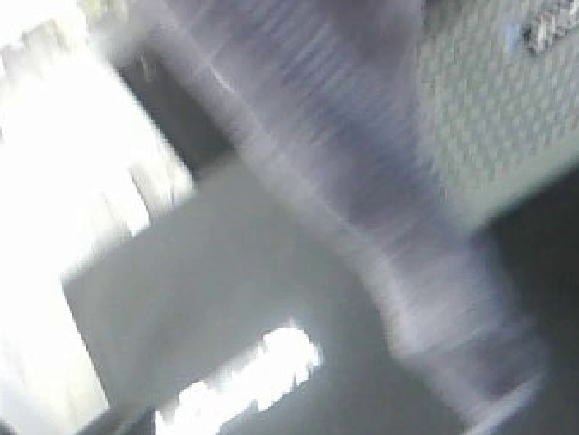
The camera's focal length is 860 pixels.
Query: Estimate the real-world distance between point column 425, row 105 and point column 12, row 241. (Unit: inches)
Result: 84.5 in
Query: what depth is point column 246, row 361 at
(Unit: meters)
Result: 0.553 m
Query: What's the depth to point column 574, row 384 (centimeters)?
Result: 40.1 cm
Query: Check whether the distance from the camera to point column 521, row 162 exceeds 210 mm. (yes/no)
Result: yes
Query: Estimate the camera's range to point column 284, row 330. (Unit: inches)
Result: 22.0 in
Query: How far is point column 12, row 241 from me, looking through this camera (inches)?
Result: 96.8 in
